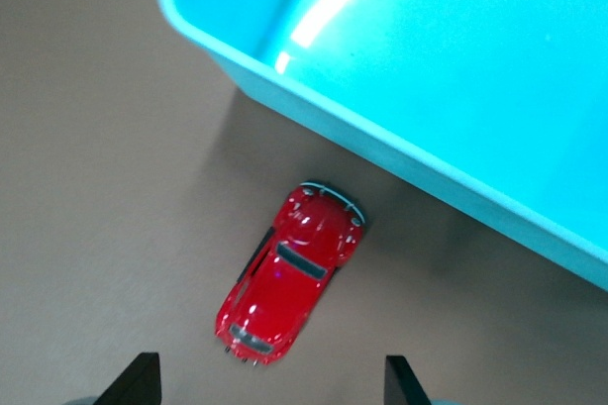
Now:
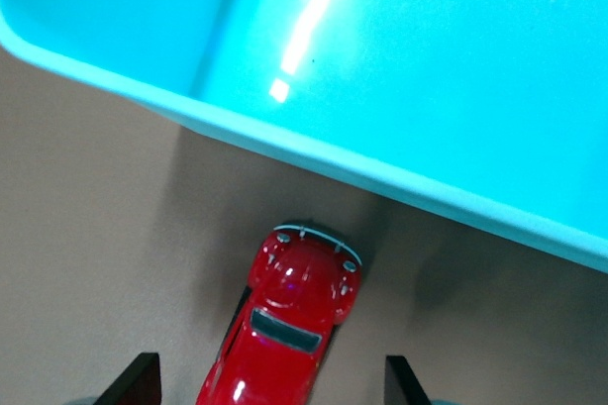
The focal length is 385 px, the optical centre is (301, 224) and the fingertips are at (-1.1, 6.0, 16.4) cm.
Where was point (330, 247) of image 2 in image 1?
[342, 205]
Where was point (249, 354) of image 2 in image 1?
[271, 274]
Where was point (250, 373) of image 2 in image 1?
[269, 289]
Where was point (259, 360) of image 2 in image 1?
[279, 280]
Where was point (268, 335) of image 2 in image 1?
[288, 262]
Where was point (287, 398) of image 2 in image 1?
[295, 312]
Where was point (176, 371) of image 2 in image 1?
[204, 288]
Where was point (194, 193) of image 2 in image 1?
[238, 146]
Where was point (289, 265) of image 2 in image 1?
[310, 213]
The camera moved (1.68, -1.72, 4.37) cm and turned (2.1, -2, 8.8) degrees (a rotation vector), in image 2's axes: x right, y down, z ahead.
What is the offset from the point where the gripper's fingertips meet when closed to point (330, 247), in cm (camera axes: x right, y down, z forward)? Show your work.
Match in image 1: (342, 205)
Lens distortion: small
Without the rotation = (342, 205) rotated by (-2.1, 2, -8.8) degrees = (353, 212)
Disparity in y = 212 - 247 = -35 px
Pixels from centre = 212 - 224 = -12 px
Depth = (focal length × move down - pixels from centre × move ahead) / disparity = (385 × (-1.72) - (-12) × 4.37) / (-35) = (-662.2 - (-52.44)) / (-35) = -609.76 / (-35) = 17.4 cm
Right of the camera = (x - centre x) × depth / focal length = (330 - 301) × 17.4 / 385 = 1.3 cm
Down from the camera = (y - centre y) × depth / focal length = (247 - 224) × 17.4 / 385 = 1.0 cm
Offset = (right, down, depth) - fingertips = (1.3, 1.0, 17.4) - (-1.1, 6.0, 16.4) = (2.4, -5.0, 1.0) cm
Would closing now pinch that exact spot? no
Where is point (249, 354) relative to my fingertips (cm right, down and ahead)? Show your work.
Match in image 1: (271, 274)
Lens distortion: small
Without the rotation = (271, 274) rotated by (-2.1, 2, -8.8) degrees = (293, 291)
Disparity in y = 291 - 354 = -63 px
Pixels from centre = 291 - 224 = 67 px
Depth = (focal length × move down - pixels from centre × move ahead) / disparity = (385 × (-1.72) - 67 × 4.37) / (-63) = (-662.2 - 292.79) / (-63) = -954.99 / (-63) = 15.2 cm
Right of the camera = (x - centre x) × depth / focal length = (249 - 301) × 15.2 / 385 = -2.1 cm
Down from the camera = (y - centre y) × depth / focal length = (354 - 224) × 15.2 / 385 = 5.1 cm
Offset = (right, down, depth) - fingertips = (-2.1, 5.1, 15.2) - (-1.1, 6.0, 16.4) = (-1.0, -0.9, -1.2) cm
Would closing now pinch that exact spot? yes
